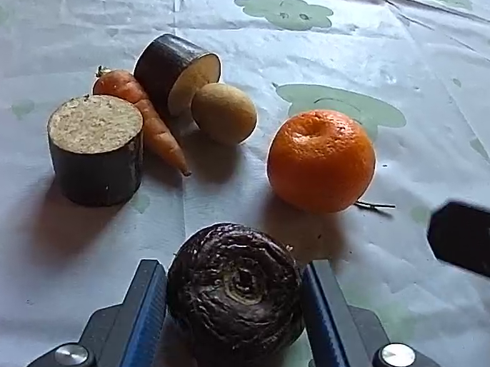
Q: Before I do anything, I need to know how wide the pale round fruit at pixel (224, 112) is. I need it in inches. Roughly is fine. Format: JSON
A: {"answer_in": 1}
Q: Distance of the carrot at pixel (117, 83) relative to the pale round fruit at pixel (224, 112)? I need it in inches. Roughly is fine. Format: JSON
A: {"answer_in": 2}
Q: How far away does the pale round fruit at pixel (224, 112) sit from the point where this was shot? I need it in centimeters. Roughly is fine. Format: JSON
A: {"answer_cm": 18}
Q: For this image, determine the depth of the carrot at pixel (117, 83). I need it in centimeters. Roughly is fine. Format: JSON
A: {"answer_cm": 18}
